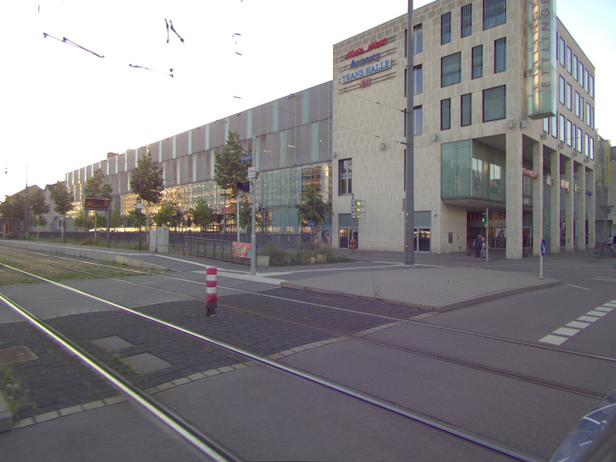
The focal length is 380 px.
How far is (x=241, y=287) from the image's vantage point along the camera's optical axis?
9745 millimetres

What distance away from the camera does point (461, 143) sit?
31.8m

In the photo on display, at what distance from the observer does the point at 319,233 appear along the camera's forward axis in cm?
4194

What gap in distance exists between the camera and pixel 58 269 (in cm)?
1365

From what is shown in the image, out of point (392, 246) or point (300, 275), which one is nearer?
point (300, 275)

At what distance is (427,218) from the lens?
33.6 m

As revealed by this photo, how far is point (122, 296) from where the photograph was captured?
26.8 feet

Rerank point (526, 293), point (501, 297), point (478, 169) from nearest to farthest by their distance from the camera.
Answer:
point (501, 297), point (526, 293), point (478, 169)

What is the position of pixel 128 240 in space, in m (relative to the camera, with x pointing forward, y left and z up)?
(29.30, 14.10, -0.72)

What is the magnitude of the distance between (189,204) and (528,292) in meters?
56.0

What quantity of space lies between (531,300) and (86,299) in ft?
30.7

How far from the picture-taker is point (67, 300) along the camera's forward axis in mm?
7635

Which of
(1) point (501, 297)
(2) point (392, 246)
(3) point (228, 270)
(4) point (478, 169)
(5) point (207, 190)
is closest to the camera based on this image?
(1) point (501, 297)

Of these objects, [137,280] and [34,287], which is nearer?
[34,287]

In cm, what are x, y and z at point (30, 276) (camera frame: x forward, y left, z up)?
(1172, 885, -139)

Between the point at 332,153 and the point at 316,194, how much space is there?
4995 mm

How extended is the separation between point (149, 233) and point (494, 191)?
2818 centimetres

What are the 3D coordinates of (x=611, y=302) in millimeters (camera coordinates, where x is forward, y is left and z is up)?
(8470, -6413, -1455)

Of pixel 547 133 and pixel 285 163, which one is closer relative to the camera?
pixel 547 133

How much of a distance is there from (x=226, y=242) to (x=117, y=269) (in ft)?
16.6

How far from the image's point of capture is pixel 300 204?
38.3 metres

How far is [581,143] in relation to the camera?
135 ft

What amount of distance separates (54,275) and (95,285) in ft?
10.6
